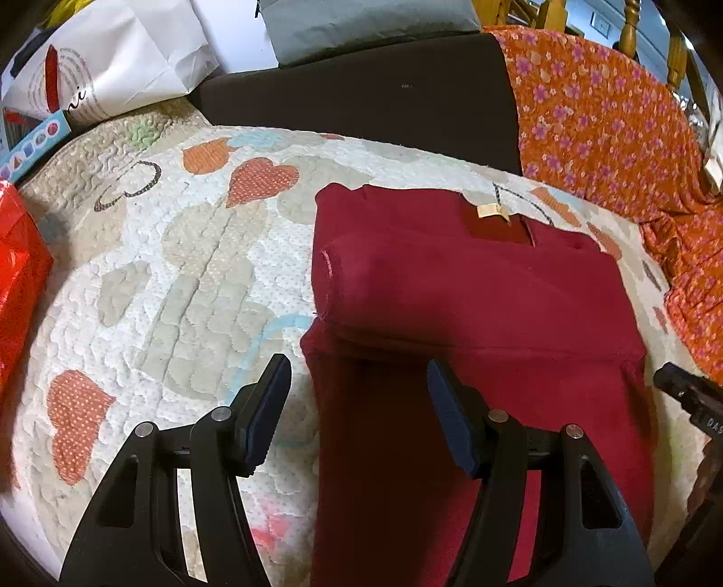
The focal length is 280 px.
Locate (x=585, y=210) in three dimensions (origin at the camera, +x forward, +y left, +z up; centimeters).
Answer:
(39.7, -45.3, 17.0)

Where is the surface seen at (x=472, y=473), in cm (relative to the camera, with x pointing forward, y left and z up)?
(6.1, -3.2, -4.9)

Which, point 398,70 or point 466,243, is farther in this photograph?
point 398,70

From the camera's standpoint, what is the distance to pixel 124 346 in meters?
0.158

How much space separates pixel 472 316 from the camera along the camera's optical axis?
0.616 ft

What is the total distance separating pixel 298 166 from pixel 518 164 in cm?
40.2

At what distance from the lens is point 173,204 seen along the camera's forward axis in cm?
25.3

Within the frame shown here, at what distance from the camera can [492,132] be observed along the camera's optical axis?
38.6 cm

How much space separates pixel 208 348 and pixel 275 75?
463 mm

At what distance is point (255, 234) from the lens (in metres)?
0.247

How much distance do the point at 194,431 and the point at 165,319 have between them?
0.157 meters

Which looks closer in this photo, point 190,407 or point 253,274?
point 190,407

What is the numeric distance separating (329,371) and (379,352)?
0.109 feet

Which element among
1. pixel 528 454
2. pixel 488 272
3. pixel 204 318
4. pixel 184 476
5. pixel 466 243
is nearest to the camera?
pixel 528 454

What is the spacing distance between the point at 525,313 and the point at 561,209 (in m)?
0.322

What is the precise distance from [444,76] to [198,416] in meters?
0.529

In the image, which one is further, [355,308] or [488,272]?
[488,272]

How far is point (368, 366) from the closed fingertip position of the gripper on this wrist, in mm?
40

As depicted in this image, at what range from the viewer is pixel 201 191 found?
0.890 feet

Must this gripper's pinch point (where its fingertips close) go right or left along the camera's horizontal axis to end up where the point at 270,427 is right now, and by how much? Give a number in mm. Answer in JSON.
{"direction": "left", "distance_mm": 30}

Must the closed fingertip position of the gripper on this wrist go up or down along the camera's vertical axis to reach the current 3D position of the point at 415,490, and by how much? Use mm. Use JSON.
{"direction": "down", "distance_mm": 74}

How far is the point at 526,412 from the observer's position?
0.159 meters

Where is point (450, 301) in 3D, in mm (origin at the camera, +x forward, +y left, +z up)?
(191, -66, -4)

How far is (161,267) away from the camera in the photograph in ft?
0.676

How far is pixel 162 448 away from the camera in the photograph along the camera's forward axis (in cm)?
6.1

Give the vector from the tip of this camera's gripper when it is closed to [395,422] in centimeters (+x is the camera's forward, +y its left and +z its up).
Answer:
(2.0, -2.2, -3.9)

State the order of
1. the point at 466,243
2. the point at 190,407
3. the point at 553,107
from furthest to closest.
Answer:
the point at 553,107
the point at 466,243
the point at 190,407
